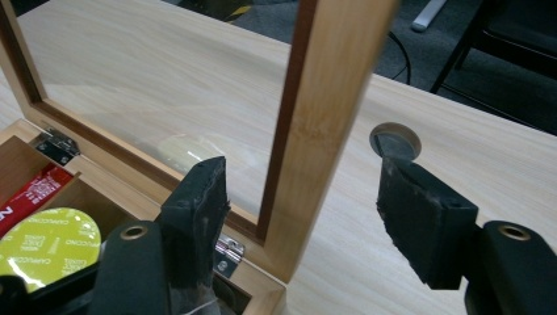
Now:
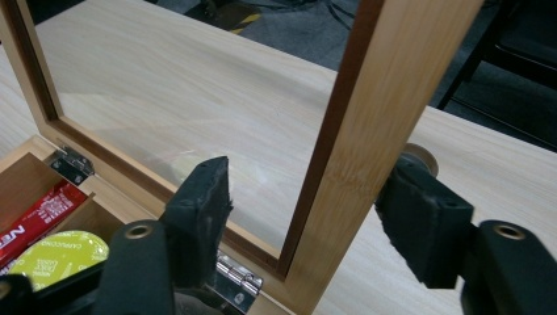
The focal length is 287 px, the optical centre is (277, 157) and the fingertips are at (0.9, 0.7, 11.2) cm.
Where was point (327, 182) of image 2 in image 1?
[294, 139]
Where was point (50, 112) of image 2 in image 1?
[33, 95]
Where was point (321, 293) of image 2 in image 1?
[297, 254]
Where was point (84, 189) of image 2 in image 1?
[70, 169]
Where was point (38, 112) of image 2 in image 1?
[22, 96]
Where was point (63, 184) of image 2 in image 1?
[51, 167]
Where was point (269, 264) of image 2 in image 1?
[249, 230]
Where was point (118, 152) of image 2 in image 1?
[106, 133]
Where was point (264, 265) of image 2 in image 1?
[244, 231]
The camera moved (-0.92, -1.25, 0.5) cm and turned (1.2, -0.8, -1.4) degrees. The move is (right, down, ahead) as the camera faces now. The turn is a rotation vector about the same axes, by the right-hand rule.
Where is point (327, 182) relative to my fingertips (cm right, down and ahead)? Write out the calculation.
In image 1: (294, 139)
Lens distortion: small
Without the rotation = (294, 139) rotated by (-1.2, 0.8, 1.4) degrees = (298, 145)
Disparity in y = 145 − 182 = -37 px
Pixels from centre = 145 − 157 = -12 px
Depth = (focal length × move down − pixels from centre × move ahead) / disparity = (287 × (-1.25) − (-12) × 0.5) / (-37) = (-358.75 − (-6)) / (-37) = -352.75 / (-37) = 9.5 cm
Right of the camera = (x − centre x) × depth / focal length = (327 − 277) × 9.5 / 287 = 1.7 cm
Down from the camera = (y − centre y) × depth / focal length = (182 − 157) × 9.5 / 287 = 0.8 cm
Offset = (right, down, depth) − fingertips = (1.7, 0.8, 9.5) − (0.9, 0.7, 11.2) = (0.8, 0.1, -1.7) cm
Between the fingers? yes
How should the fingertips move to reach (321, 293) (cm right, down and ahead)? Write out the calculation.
In image 1: (297, 254)
Lens distortion: small
Without the rotation = (297, 254) rotated by (-1.2, 0.8, 1.4) degrees = (299, 261)
Disparity in y = 261 − 293 = -32 px
Pixels from centre = 261 − 157 = 104 px
Depth = (focal length × move down − pixels from centre × move ahead) / disparity = (287 × (-1.25) − 104 × 0.5) / (-32) = (-358.75 − 52) / (-32) = -410.75 / (-32) = 12.8 cm
Right of the camera = (x − centre x) × depth / focal length = (321 − 277) × 12.8 / 287 = 2.0 cm
Down from the camera = (y − centre y) × depth / focal length = (293 − 157) × 12.8 / 287 = 6.1 cm
Offset = (right, down, depth) − fingertips = (2.0, 6.1, 12.8) − (0.9, 0.7, 11.2) = (1.1, 5.4, 1.6) cm
Between the fingers? no
